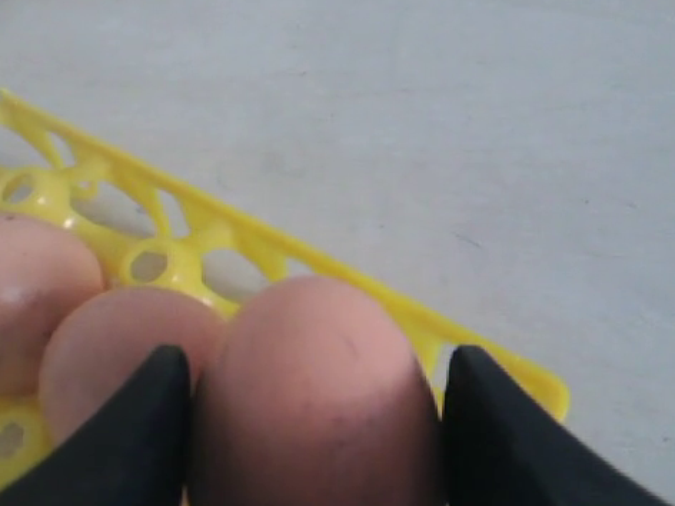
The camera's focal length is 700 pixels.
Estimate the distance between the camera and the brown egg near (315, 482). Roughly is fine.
roughly 10 centimetres
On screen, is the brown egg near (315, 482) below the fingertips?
yes
